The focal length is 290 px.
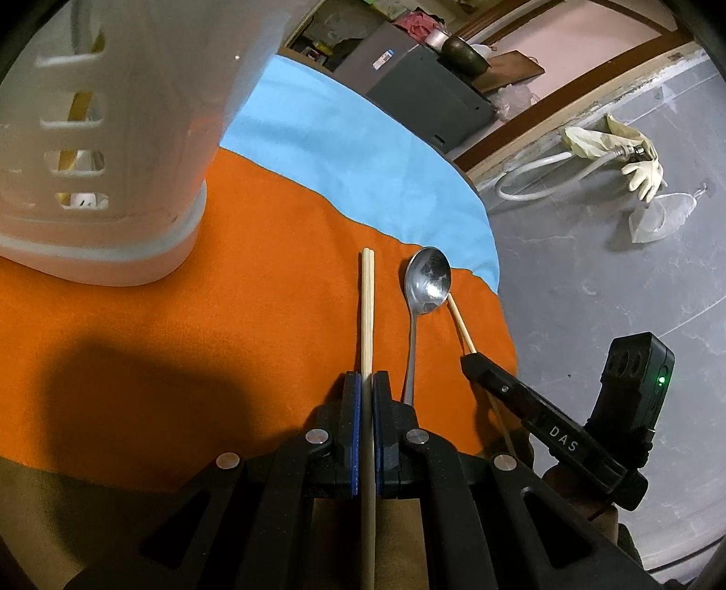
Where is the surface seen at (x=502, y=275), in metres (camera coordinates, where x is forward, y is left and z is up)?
(0.812, -0.432, 0.062)

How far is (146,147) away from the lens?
3.8 centimetres

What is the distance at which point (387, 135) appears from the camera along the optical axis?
0.772ft

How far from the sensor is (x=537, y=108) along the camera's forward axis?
2.083 feet

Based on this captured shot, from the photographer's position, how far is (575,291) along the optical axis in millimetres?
613

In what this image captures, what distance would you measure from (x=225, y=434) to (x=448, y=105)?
1184mm

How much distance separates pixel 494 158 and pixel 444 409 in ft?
2.823

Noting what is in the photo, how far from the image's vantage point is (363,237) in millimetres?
178

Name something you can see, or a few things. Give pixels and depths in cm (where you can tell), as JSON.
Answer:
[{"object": "white utensil holder", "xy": [96, 147]}, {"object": "orange cloth", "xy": [221, 328], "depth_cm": 9.7}]

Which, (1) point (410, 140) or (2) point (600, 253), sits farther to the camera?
(2) point (600, 253)

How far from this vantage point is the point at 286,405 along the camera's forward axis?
0.329 ft

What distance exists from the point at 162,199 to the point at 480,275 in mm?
291

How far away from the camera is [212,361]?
0.090m

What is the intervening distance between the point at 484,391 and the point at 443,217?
0.536 ft

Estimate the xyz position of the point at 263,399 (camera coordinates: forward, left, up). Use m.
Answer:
(0.095, 0.036, -0.038)

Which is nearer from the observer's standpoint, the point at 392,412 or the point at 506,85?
the point at 392,412

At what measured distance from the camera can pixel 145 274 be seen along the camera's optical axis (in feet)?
0.256

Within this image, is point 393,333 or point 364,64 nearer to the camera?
point 393,333
